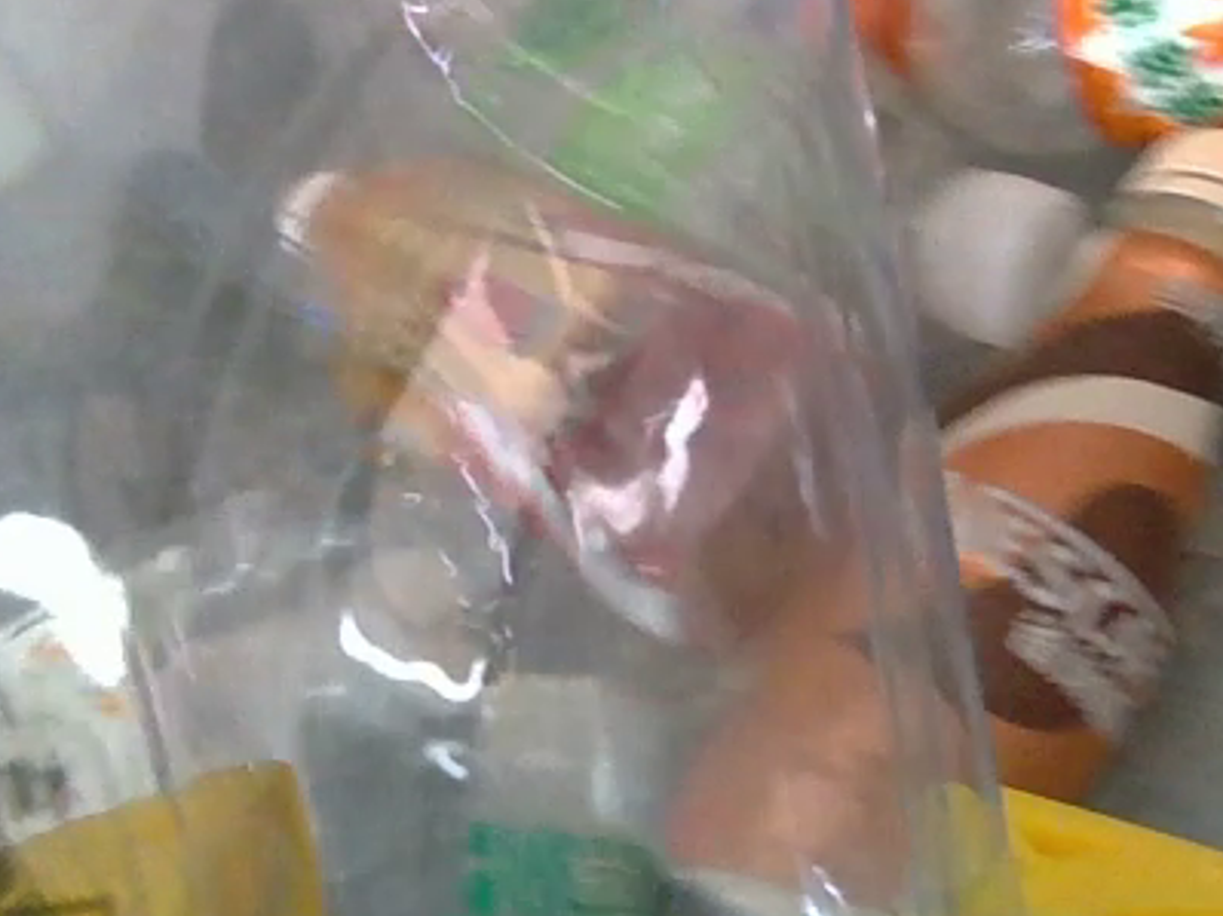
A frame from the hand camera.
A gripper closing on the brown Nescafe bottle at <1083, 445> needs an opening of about 4.2 centimetres.
